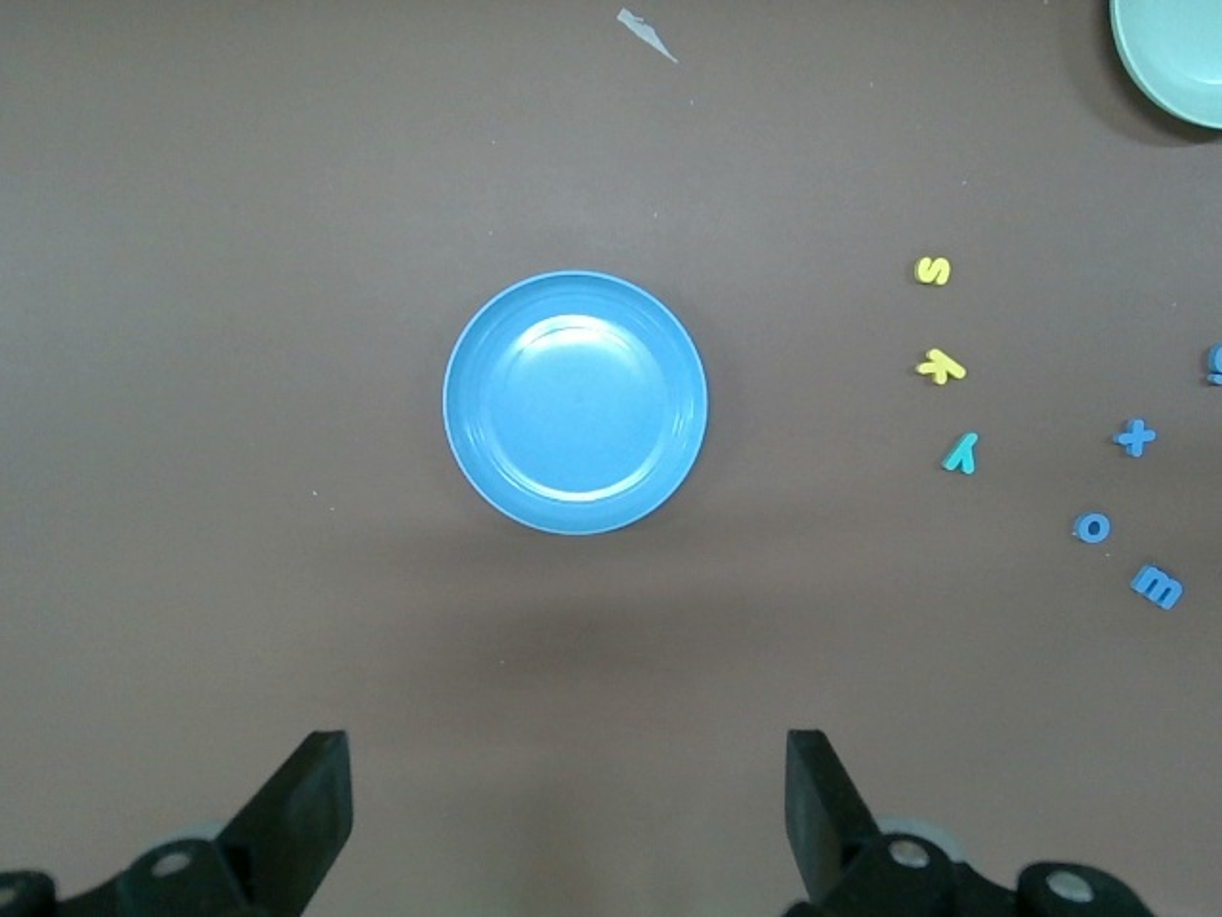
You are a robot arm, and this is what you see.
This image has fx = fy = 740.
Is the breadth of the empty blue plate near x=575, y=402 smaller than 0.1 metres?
No
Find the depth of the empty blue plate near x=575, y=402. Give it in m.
0.571
